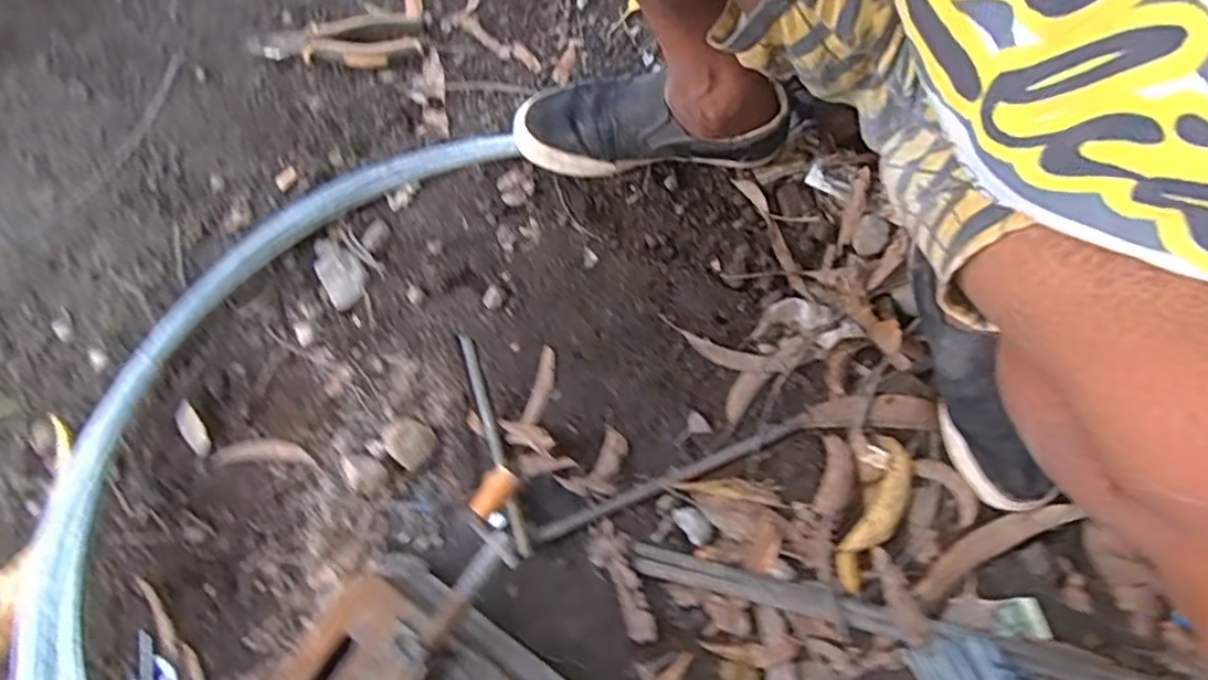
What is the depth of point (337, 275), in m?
0.638
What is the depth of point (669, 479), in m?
0.567
